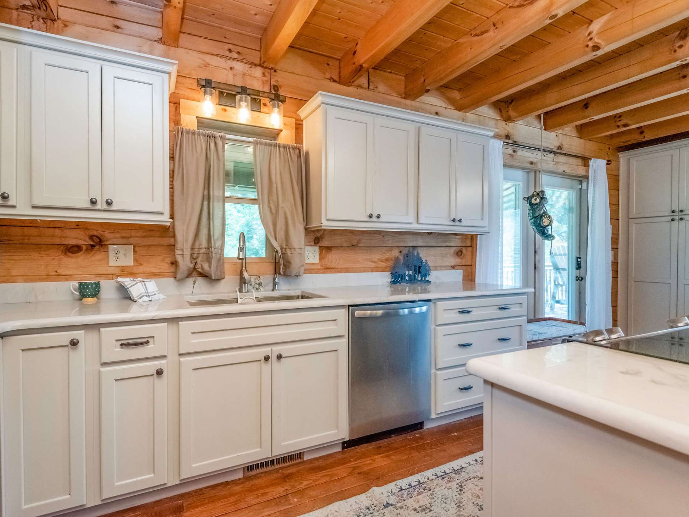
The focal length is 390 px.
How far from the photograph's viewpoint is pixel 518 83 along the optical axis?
2.88m

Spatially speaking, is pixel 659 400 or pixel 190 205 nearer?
pixel 659 400

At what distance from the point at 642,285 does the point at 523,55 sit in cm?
296

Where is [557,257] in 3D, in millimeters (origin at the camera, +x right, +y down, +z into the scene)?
(2335, -11, 4208)

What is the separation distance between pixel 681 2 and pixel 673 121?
2444 mm

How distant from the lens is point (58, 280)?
2.12 metres

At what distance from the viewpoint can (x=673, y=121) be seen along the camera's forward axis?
3844 mm

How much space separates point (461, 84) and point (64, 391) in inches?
137

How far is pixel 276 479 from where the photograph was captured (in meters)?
2.06

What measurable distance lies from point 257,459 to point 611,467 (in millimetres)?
1760

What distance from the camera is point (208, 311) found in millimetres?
1888

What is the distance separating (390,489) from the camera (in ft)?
6.42

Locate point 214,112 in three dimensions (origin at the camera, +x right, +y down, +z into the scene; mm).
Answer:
(-835, -938, 2491)

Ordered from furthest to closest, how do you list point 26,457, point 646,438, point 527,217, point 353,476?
1. point 527,217
2. point 353,476
3. point 26,457
4. point 646,438

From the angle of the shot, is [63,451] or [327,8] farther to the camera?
[327,8]

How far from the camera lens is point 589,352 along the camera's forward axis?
39.9 inches

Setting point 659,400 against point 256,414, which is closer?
point 659,400

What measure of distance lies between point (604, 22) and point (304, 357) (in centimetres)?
266

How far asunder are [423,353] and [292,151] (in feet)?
5.31

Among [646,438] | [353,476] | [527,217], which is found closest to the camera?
[646,438]

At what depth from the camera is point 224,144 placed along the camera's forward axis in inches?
96.1

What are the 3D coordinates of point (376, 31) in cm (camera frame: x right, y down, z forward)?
(20, -145, 246)

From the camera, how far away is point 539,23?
213 cm
